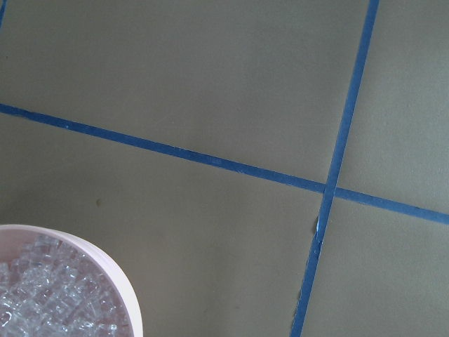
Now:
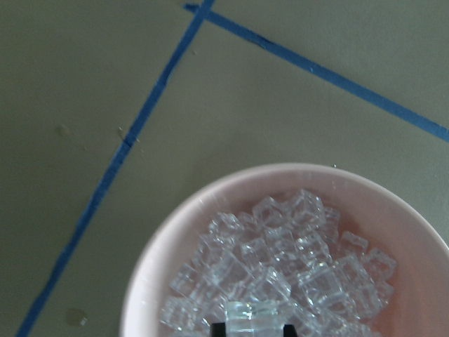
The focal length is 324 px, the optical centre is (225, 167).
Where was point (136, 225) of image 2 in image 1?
out of view
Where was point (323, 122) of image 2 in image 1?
[83, 166]
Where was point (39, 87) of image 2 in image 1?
out of view
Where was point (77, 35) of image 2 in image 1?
out of view
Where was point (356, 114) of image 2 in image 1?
[107, 153]
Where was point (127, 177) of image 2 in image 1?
out of view
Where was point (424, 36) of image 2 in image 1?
[149, 76]
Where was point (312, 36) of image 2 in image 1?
[60, 98]
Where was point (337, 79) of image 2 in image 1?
[86, 128]
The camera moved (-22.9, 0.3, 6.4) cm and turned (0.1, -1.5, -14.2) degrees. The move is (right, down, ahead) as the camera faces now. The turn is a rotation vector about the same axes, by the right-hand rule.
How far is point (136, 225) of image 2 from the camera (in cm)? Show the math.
Match in image 1: out of view, so can't triangulate
Depth by eye ≈ 29.3 cm
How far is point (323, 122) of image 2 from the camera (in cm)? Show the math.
Match in image 1: (83, 166)
Lens distortion: small
Corrected for the turn = (83, 166) rotated by (-0.1, 1.5, 14.2) degrees = (97, 133)
Parallax in x = 97 - 323 = -226 px
Pixels from centre = 97 - 225 = -128 px
Depth = (focal length · move right - pixels from centre · move ahead) / parallax = (324 · (-22.9) - (-128) · 6.4) / (-226) = (-7419.6 - (-819.2)) / (-226) = -6600.4 / (-226) = 29.2 cm
